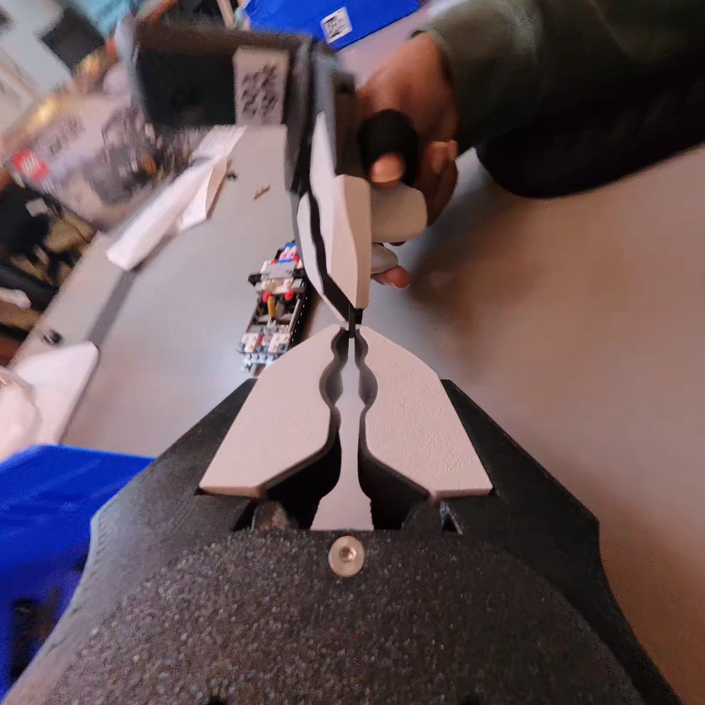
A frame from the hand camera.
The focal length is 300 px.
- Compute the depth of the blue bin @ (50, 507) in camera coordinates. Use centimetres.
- 17.5 cm
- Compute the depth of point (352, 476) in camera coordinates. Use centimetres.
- 17.8 cm
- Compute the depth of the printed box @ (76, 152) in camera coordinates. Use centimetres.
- 43.8 cm
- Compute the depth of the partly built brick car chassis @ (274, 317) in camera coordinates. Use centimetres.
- 24.9 cm
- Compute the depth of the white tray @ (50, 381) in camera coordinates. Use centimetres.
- 35.4 cm
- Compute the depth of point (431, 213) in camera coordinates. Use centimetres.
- 19.4 cm
